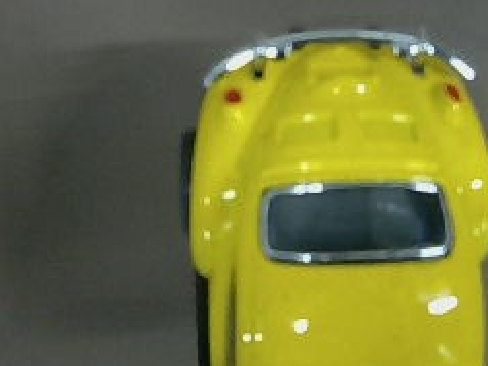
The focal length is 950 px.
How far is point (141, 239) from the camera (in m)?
0.190
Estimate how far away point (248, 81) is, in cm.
14.0
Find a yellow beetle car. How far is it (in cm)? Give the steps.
Position in the image: (340, 179)
Edges: (206, 309), (482, 309)
Apparent size = 482 − 206 = 276 px
Real size ≈ 3.8 cm
Distance from the camera = focal length × real size / apparent size = 950 × 3.8 / 276 = 13.1 cm
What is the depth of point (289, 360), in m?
0.127
